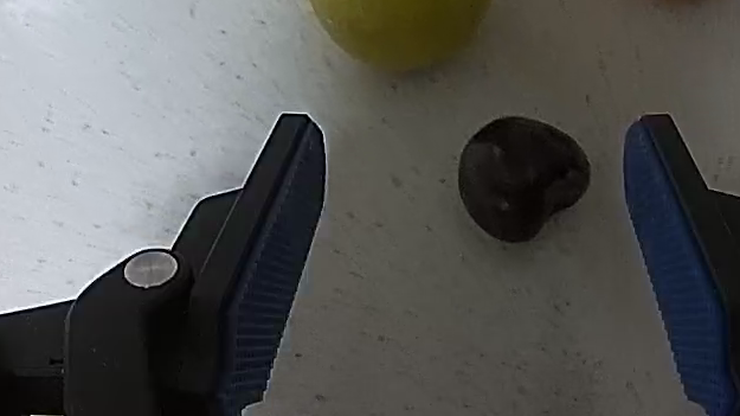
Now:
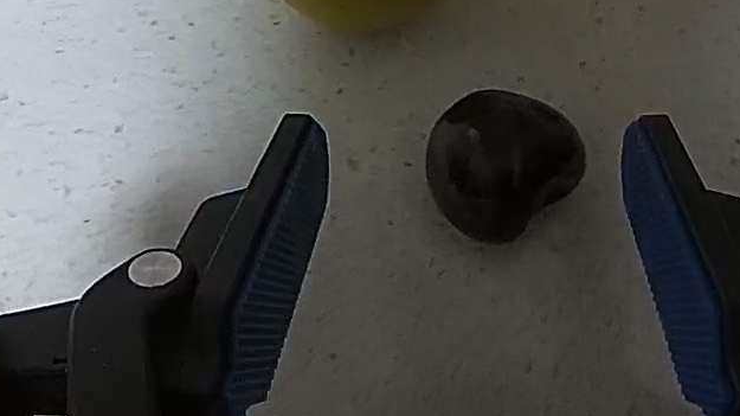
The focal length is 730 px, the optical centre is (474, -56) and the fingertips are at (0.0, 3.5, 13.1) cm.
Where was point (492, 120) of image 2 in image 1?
[512, 141]
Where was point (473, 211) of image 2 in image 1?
[496, 217]
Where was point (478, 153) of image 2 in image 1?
[501, 169]
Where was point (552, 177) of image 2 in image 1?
[562, 187]
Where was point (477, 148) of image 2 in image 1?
[500, 165]
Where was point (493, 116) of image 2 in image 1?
[513, 137]
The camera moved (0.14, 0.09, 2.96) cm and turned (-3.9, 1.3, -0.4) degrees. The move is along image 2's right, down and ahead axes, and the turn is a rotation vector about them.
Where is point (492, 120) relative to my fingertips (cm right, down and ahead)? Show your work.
Same point in image 1: (512, 141)
Lens distortion: small
With the camera's turn undone = (512, 141) rotated by (3.9, -1.3, 0.4) degrees = (494, 89)
Parallax in y = 89 − 120 = -31 px
Pixels from centre = 89 − (-56) = 145 px
Depth = (focal length × move down − pixels from centre × move ahead) / parallax = (730 × 0.09 − 145 × 2.96) / (-31) = (65.7 − 429.2) / (-31) = -363.5 / (-31) = 11.7 cm
Right of the camera = (x − centre x) × depth / focal length = (492 − 474) × 11.7 / 730 = 0.3 cm
Down from the camera = (y − centre y) × depth / focal length = (120 − (-56)) × 11.7 / 730 = 2.8 cm
Offset = (right, down, depth) − fingertips = (0.3, 2.8, 11.7) − (0.0, 3.5, 13.1) = (0.3, -0.7, -1.4) cm
If I closed now, would that point be between the fingertips? yes
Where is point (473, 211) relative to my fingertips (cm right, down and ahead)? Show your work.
Same point in image 1: (496, 217)
Lens distortion: small
With the camera's turn undone = (496, 217) rotated by (3.9, -1.3, 0.4) degrees = (477, 162)
Parallax in y = 162 − 211 = -49 px
Pixels from centre = 162 − (-56) = 218 px
Depth = (focal length × move down − pixels from centre × move ahead) / parallax = (730 × 0.09 − 218 × 2.96) / (-49) = (65.7 − 645.28) / (-49) = -579.58 / (-49) = 11.8 cm
Right of the camera ≈ 0.0 cm
Down from the camera ≈ 4.5 cm
Offset = (right, down, depth) − fingertips = (0.0, 4.5, 11.8) − (0.0, 3.5, 13.1) = (0.0, 1.0, -1.3) cm
If I closed now, would that point be between the fingertips? yes
